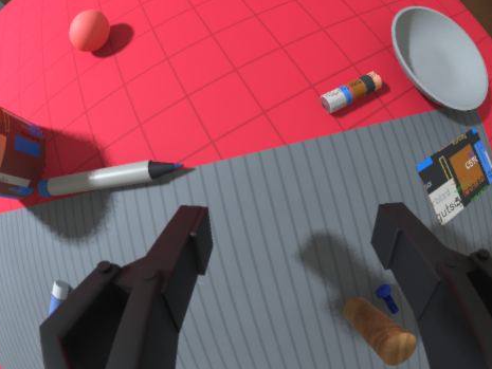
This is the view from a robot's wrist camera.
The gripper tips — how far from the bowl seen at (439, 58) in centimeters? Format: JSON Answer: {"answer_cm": 22}
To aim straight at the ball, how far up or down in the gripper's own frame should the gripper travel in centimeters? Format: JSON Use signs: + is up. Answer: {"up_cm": 11}
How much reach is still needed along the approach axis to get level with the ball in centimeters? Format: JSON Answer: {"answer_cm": 10}
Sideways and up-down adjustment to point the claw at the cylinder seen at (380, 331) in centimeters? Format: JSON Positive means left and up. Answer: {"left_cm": -5, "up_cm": -6}
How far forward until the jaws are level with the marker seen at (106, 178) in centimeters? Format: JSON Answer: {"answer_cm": 5}
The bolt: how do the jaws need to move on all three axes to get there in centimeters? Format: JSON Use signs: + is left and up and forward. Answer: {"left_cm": -7, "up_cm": -7, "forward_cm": 2}
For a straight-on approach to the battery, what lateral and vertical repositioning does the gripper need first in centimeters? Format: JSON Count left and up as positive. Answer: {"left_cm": -5, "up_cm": 5}
